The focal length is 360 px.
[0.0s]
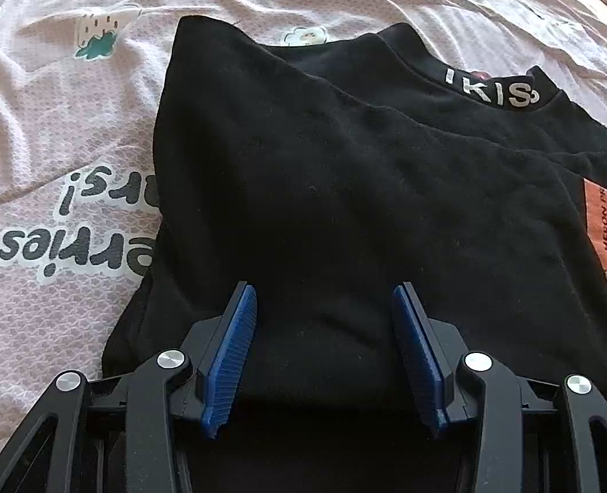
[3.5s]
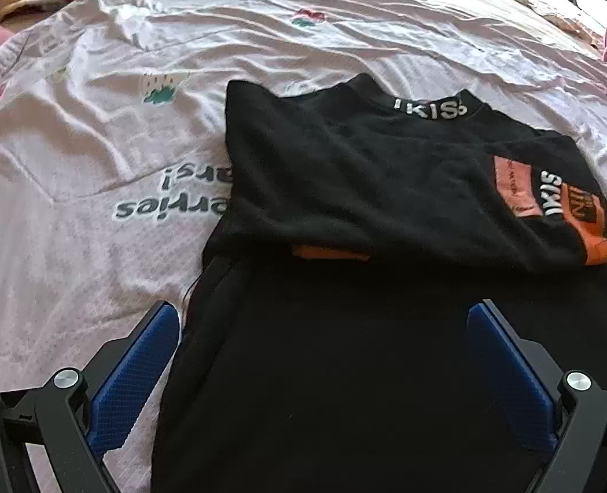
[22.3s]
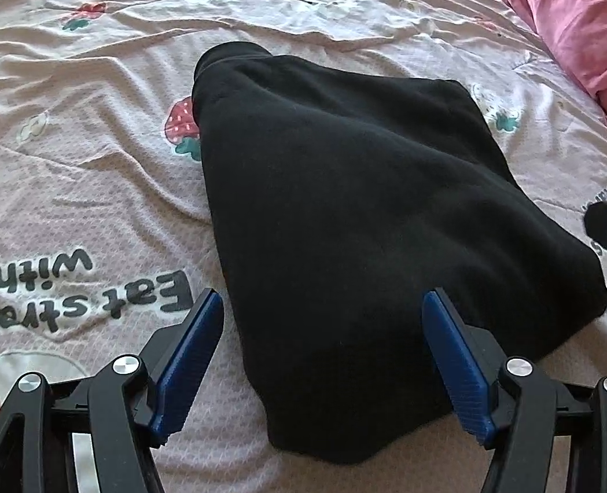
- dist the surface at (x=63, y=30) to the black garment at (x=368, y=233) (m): 0.408
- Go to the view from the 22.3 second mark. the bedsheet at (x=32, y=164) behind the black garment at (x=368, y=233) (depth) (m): 0.062
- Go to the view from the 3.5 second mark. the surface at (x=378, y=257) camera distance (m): 0.215
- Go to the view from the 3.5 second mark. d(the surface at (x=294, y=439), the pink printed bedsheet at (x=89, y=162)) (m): 0.268
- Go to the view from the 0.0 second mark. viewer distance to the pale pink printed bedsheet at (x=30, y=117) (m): 0.161
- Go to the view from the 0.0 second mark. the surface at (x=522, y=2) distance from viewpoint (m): 0.315
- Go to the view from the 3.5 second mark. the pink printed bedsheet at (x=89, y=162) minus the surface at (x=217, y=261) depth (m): 0.057
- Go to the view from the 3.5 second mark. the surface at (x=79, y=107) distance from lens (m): 0.297
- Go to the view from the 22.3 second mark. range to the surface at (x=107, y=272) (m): 0.180
